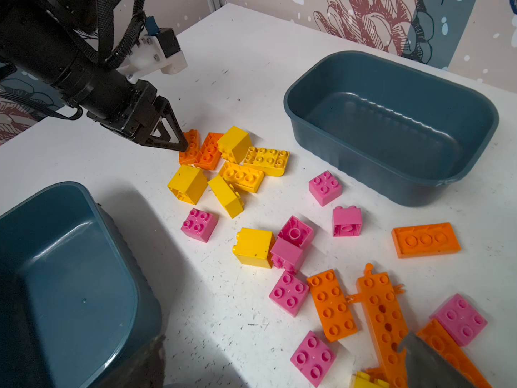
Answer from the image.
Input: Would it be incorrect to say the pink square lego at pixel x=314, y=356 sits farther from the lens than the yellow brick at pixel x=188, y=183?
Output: yes
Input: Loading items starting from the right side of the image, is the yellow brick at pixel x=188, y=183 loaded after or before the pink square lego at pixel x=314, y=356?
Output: after
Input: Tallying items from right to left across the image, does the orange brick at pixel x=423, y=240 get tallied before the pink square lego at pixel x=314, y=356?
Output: yes
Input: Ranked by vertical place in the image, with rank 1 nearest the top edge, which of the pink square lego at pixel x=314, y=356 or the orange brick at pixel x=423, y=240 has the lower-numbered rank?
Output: the orange brick
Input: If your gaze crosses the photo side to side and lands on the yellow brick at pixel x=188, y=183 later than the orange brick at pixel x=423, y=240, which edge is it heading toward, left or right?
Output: left
